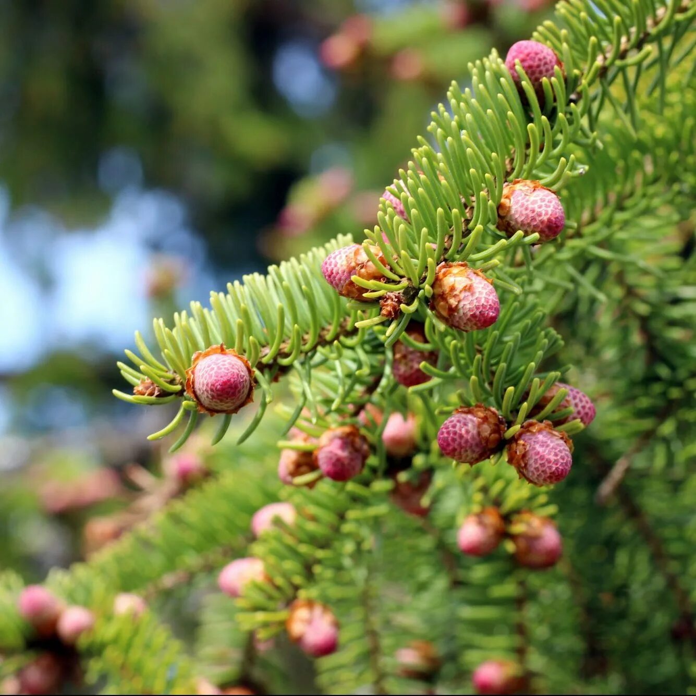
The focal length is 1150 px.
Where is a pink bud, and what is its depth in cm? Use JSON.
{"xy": [472, 434], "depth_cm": 22.5}
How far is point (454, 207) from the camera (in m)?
0.23
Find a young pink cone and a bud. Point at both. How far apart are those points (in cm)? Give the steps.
Young pink cone: pixel (464, 297), depth ≈ 21.1 cm
Bud: pixel (220, 380), depth ≈ 21.8 cm
Gap in the image plane ≈ 4.8 cm
Depth gap = 21.8 − 21.1 = 0.7 cm
Distance = √(gap in the image plane² + depth gap²) = √(4.8² + 0.7²) = 4.9 cm
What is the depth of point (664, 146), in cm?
29.1
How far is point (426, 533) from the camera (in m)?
0.33
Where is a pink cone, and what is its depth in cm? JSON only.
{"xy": [240, 575], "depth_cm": 31.1}
